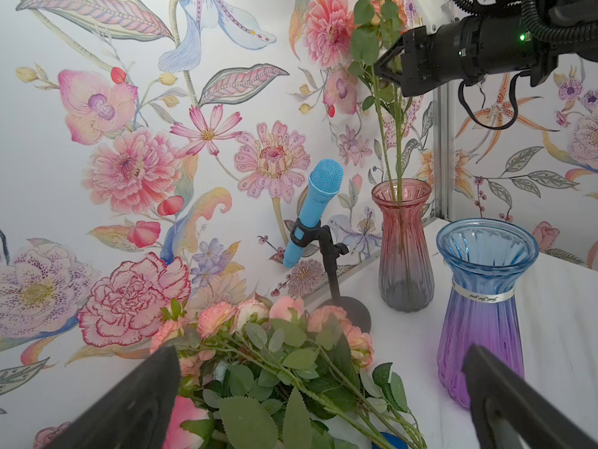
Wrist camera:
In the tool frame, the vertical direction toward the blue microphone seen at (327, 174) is down.
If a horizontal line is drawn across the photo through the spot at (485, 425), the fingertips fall above it.
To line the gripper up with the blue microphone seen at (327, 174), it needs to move 0.8 centimetres right.
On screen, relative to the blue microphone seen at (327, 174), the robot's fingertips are lower.
